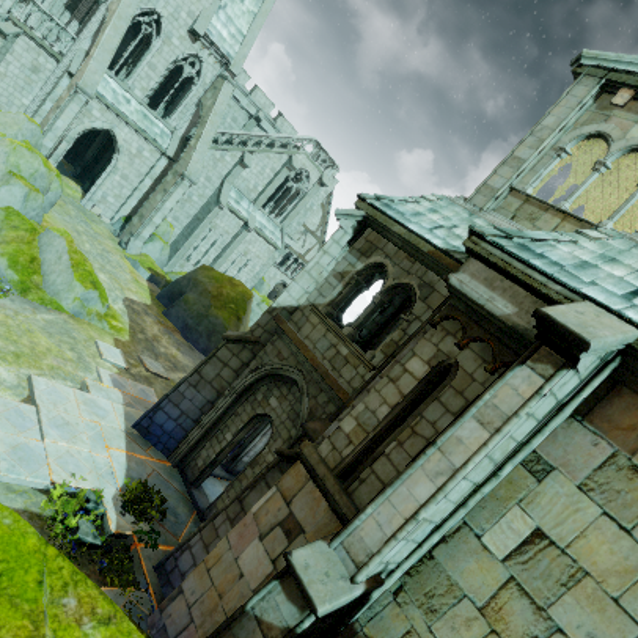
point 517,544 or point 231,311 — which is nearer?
point 517,544

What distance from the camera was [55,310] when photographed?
16.3m

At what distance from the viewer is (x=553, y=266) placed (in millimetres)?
7050

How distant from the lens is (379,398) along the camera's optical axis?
312 inches

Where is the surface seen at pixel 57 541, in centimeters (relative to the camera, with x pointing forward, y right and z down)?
(849, -466, 396)

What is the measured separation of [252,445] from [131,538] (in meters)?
5.17

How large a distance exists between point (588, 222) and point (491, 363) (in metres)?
5.35

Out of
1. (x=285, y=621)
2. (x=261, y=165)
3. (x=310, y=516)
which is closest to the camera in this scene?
(x=285, y=621)

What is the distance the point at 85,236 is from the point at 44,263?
8670mm

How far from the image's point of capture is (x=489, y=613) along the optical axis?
5.90 metres

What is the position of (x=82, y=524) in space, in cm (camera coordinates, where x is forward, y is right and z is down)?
(908, -448, 389)

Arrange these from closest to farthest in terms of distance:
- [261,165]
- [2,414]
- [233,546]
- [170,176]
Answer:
[233,546] < [2,414] < [170,176] < [261,165]

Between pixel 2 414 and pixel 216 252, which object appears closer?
pixel 2 414

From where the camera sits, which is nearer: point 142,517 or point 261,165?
point 142,517

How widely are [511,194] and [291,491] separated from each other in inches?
333

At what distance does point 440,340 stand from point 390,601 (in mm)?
3686

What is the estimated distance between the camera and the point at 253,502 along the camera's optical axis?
893 centimetres

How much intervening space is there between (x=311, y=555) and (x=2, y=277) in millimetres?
15492

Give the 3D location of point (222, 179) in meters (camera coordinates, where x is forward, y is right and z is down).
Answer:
(36.14, -7.07, -9.96)

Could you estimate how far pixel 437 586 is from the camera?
6.31 metres

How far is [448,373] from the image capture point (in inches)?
303

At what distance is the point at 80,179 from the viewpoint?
36.2 metres

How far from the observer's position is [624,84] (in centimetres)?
1149
